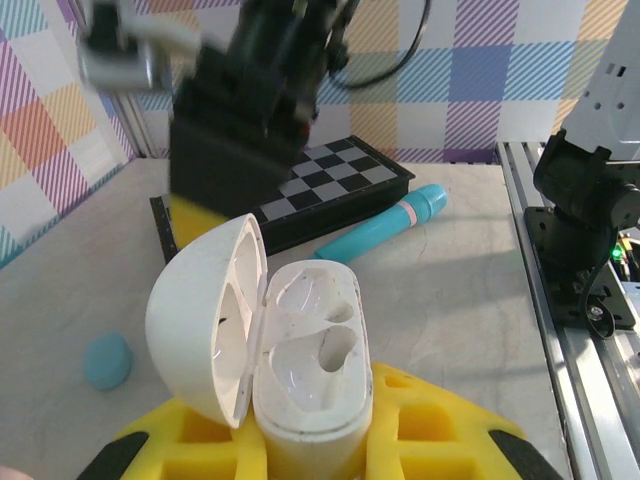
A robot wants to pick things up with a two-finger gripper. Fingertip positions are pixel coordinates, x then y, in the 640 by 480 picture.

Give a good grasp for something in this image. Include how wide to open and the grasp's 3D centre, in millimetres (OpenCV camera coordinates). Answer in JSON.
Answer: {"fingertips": [[80, 379], [142, 353]], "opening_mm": 62, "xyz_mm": [-209, 129, 402]}

